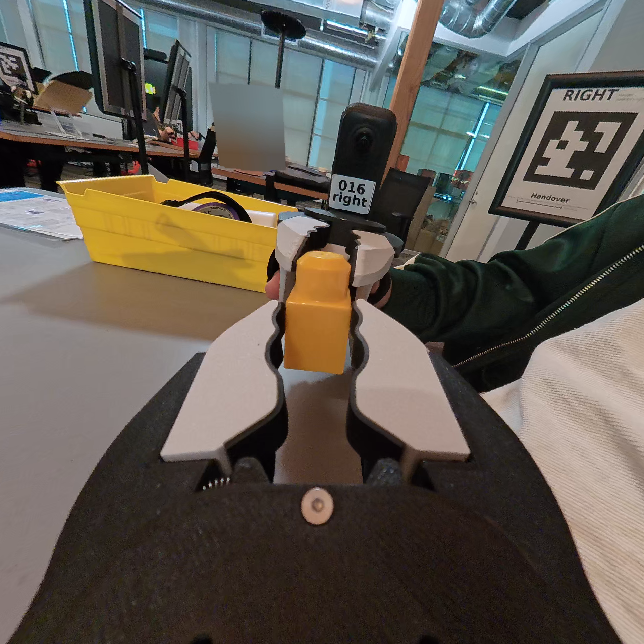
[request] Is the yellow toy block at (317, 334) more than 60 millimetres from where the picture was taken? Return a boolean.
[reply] true
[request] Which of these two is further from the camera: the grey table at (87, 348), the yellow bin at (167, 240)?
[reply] the yellow bin
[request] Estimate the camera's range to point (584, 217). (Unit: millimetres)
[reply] 662 millimetres
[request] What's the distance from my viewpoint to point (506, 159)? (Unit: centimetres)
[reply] 297.1 centimetres
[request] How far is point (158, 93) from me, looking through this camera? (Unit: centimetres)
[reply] 450.9 centimetres
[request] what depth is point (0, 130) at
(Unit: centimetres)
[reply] 149.3 centimetres
